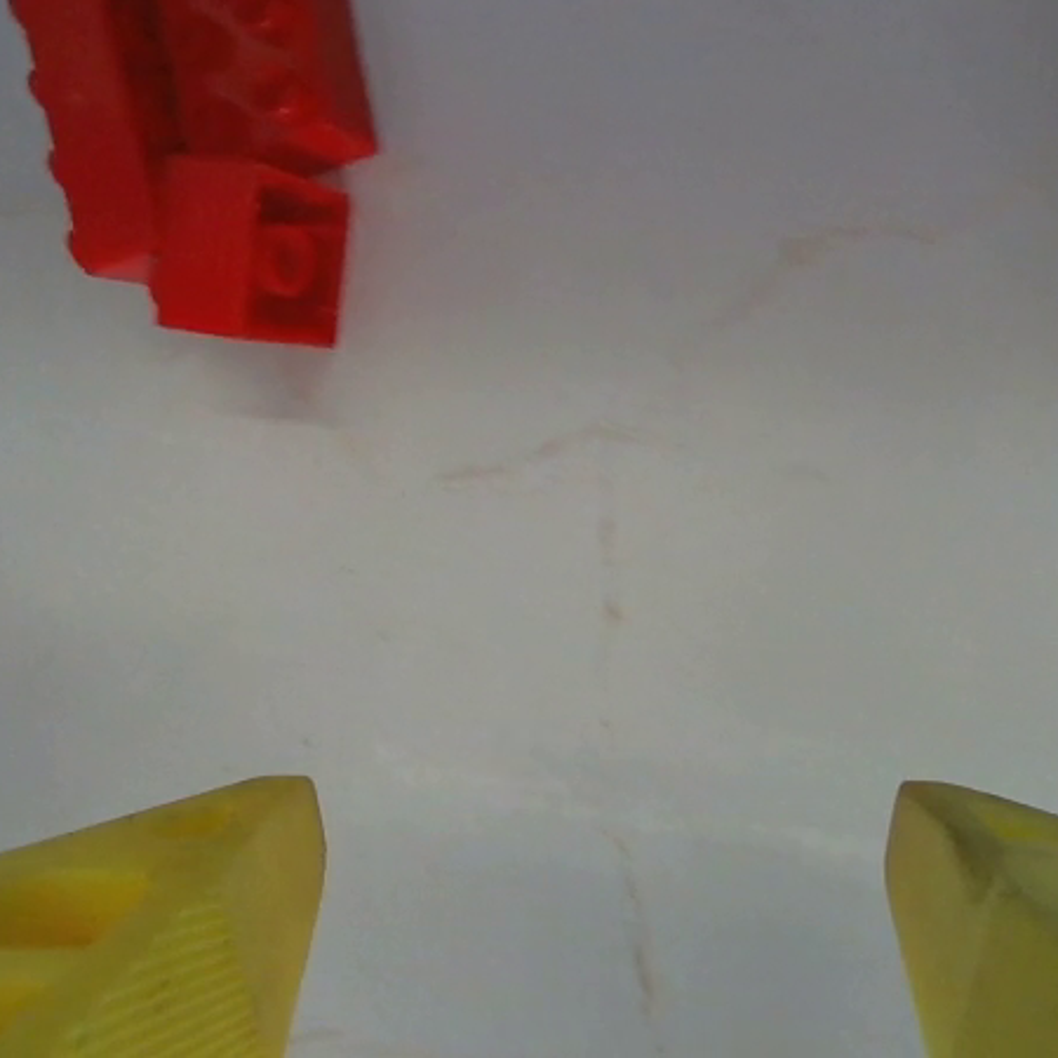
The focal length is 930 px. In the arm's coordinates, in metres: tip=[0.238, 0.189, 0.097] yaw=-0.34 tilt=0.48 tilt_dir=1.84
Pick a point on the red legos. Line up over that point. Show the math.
Red legos: at (201, 130)
Where the gripper would land: (735, 639)
Gap right in the picture ≈ -0.098 m
Gap up in the picture ≈ 0.096 m
Picture right, in the arm's axes = (cos(yaw), sin(yaw)) = (cos(-0.34), sin(-0.34)) = (0.943, -0.333)
Picture up, in the arm's axes = (-sin(yaw), cos(yaw)) = (0.333, 0.943)
Move = gap right × picture right + gap up × picture up = -0.098 × (0.943, -0.333) + 0.096 × (0.333, 0.943) = (-0.060, 0.123) m
Goal = tip + move = (0.238, 0.189) + (-0.060, 0.123) = (0.178, 0.312) m
Distance to move = √((-0.060)² + 0.123²) = 0.137 m
Lined up already (within 0.02 m)? 0.137 ≥ 0.02, so no
